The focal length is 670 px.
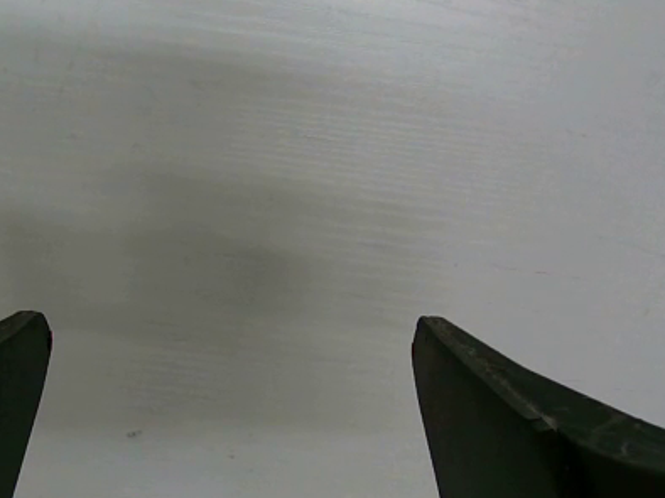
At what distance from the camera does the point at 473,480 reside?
0.365ft

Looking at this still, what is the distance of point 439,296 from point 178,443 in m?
0.108

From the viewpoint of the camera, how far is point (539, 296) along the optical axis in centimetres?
23.5

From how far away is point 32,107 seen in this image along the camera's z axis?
0.180 meters

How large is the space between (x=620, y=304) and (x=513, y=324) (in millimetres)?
37

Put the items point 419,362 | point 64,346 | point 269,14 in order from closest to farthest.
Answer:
point 419,362 < point 269,14 < point 64,346

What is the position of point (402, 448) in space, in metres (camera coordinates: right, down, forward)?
(0.026, 0.076, 0.256)

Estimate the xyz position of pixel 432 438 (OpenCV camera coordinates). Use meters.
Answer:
(0.020, 0.038, 0.136)

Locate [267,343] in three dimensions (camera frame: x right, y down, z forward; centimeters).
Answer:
(-2.2, 3.2, 22.6)

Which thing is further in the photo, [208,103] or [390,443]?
[390,443]

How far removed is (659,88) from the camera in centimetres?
20.9

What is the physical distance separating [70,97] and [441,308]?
0.137 m

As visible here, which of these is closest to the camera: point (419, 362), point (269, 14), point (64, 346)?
point (419, 362)

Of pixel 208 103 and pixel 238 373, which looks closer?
pixel 208 103

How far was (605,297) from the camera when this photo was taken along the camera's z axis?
24.0 centimetres

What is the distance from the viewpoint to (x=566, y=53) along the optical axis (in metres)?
0.199

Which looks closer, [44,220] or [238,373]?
[44,220]

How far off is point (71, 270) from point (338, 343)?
3.64 inches

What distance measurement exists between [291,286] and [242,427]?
6.1 cm

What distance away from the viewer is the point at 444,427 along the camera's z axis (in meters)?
0.128

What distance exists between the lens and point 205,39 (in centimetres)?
18.0

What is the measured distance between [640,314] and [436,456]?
0.467 ft

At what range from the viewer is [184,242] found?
0.673ft
